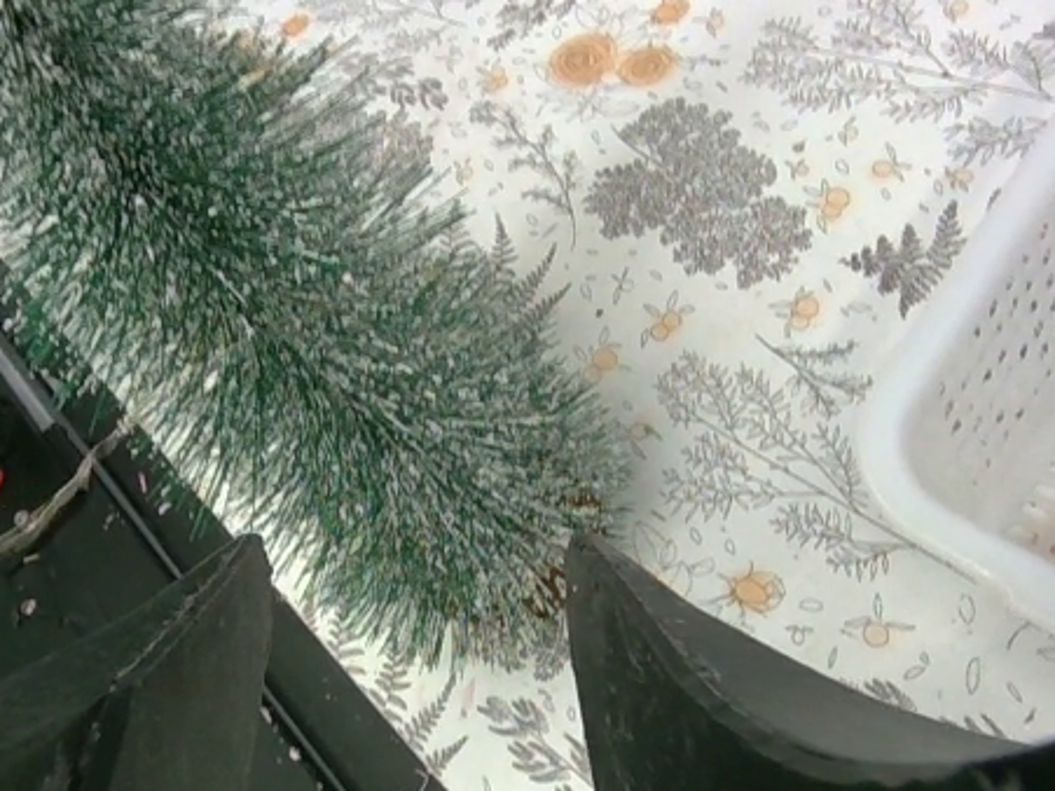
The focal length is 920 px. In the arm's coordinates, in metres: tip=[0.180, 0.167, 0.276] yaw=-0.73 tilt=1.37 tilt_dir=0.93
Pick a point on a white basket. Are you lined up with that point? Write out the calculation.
White basket: pixel (1014, 406)
Spot straight below the gripper: (689, 766)
Gap right in the image: about 0.141 m
Gap up in the image: about 0.113 m
Image right, in the arm's axes = (cos(yaw), sin(yaw)) = (cos(-0.73), sin(-0.73)) = (0.745, -0.667)
Image up, in the arm's axes = (-sin(yaw), cos(yaw)) = (0.667, 0.745)
Move = gap right * image right + gap up * image up = 0.141 * (0.745, -0.667) + 0.113 * (0.667, 0.745) = (0.180, -0.010) m
Target = tip + move = (0.180, 0.167) + (0.180, -0.010) = (0.360, 0.157) m
Distance to move = sqrt(0.180^2 + (-0.010)^2) = 0.180 m
Lined up (within 0.02 m)? 0.180 >= 0.02, so no
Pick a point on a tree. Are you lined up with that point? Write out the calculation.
Tree: pixel (333, 361)
Spot straight below the gripper: (689, 766)
Gap right in the image: about -0.057 m
Gap up in the image: about 0.092 m
Image right, in the arm's axes = (cos(yaw), sin(yaw)) = (cos(-0.73), sin(-0.73)) = (0.745, -0.667)
Image up, in the arm's axes = (-sin(yaw), cos(yaw)) = (0.667, 0.745)
Move = gap right * image right + gap up * image up = -0.057 * (0.745, -0.667) + 0.092 * (0.667, 0.745) = (0.019, 0.107) m
Target = tip + move = (0.180, 0.167) + (0.019, 0.107) = (0.199, 0.274) m
Distance to move = sqrt(0.019^2 + 0.107^2) = 0.109 m
Lined up (within 0.02 m)? 0.109 >= 0.02, so no
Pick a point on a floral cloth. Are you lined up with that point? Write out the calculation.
Floral cloth: pixel (745, 90)
Spot straight below the gripper: (689, 766)
Gap right in the image: about 0.077 m
Gap up in the image: about 0.329 m
Image right, in the arm's axes = (cos(yaw), sin(yaw)) = (cos(-0.73), sin(-0.73)) = (0.745, -0.667)
Image up, in the arm's axes = (-sin(yaw), cos(yaw)) = (0.667, 0.745)
Move = gap right * image right + gap up * image up = 0.077 * (0.745, -0.667) + 0.329 * (0.667, 0.745) = (0.277, 0.194) m
Target = tip + move = (0.180, 0.167) + (0.277, 0.194) = (0.457, 0.361) m
Distance to move = sqrt(0.277^2 + 0.194^2) = 0.338 m
Lined up (within 0.02 m)? 0.338 >= 0.02, so no
